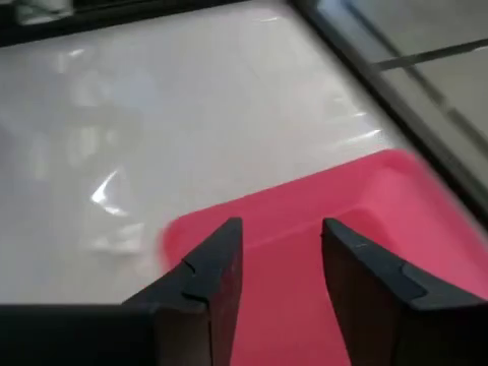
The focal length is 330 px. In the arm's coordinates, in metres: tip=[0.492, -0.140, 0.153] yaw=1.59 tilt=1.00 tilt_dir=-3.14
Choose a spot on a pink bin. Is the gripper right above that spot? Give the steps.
Pink bin: pixel (382, 224)
Spot straight below the gripper: (268, 335)
Offset right in the image: about 0.097 m
Offset up in the image: about 0.086 m
Image right, in the arm's axes = (cos(yaw), sin(yaw)) = (cos(1.59), sin(1.59)) = (-0.019, 1.000)
Image up, in the arm's axes = (-sin(yaw), cos(yaw)) = (-1.000, -0.019)
Move = offset right * image right + offset up * image up = 0.097 * (-0.019, 1.000) + 0.086 * (-1.000, -0.019) = (-0.088, 0.095) m
Goal = tip + move = (0.492, -0.140) + (-0.088, 0.095) = (0.404, -0.045) m
Distance to move = sqrt((-0.088)^2 + 0.095^2) = 0.129 m
Lined up (within 0.02 m)? 0.129 >= 0.02, so no
